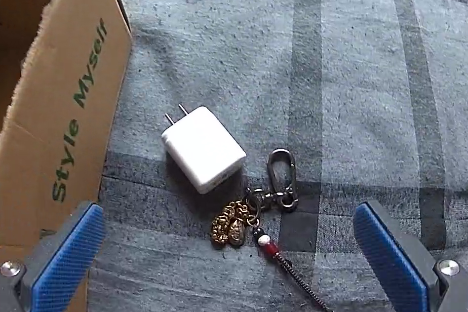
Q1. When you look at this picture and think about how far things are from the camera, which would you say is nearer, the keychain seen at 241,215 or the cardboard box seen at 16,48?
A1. the keychain

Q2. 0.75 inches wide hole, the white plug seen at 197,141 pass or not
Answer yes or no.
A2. no

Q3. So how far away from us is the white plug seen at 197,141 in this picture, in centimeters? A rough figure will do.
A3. about 21 centimeters

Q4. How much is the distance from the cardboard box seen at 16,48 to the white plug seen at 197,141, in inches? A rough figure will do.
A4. about 9 inches

